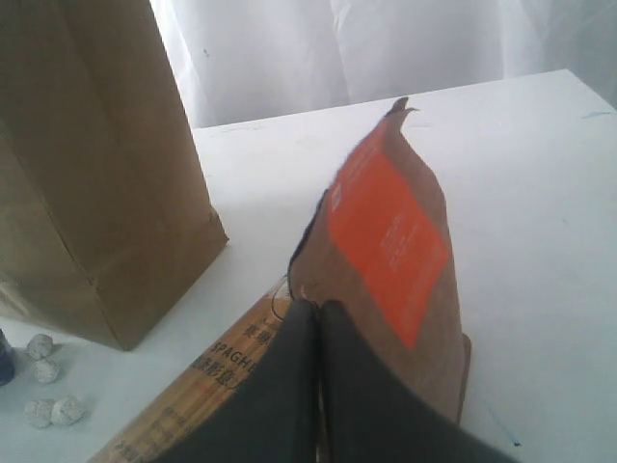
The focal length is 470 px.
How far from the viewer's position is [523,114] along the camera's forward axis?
23.55 inches

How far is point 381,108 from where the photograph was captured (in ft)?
2.350

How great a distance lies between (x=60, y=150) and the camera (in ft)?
0.978

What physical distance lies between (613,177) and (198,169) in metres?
0.382

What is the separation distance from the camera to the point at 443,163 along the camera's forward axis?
53.1 centimetres

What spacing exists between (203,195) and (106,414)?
0.191 metres

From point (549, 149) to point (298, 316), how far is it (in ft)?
1.614

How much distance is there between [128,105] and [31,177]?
0.083 metres

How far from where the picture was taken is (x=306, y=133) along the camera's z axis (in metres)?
0.696

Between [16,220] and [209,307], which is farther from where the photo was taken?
[209,307]

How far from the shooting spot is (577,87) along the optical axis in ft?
2.092

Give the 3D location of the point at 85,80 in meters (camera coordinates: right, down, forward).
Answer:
(-0.140, -0.082, 0.303)

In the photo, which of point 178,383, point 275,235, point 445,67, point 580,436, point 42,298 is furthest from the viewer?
point 445,67

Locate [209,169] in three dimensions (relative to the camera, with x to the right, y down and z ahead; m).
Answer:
(-0.134, -0.057, 0.656)

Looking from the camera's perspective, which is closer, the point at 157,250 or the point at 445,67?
the point at 157,250

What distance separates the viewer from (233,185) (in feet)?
1.958

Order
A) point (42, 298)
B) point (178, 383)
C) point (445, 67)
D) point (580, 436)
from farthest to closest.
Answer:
point (445, 67)
point (42, 298)
point (178, 383)
point (580, 436)

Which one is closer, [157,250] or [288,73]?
[157,250]

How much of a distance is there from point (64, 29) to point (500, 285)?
340mm

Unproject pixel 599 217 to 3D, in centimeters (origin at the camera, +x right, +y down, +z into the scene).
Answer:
(24.4, 0.6, 40.1)

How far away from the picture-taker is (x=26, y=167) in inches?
11.15

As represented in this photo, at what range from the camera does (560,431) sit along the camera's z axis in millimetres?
259

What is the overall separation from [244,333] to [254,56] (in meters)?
0.591
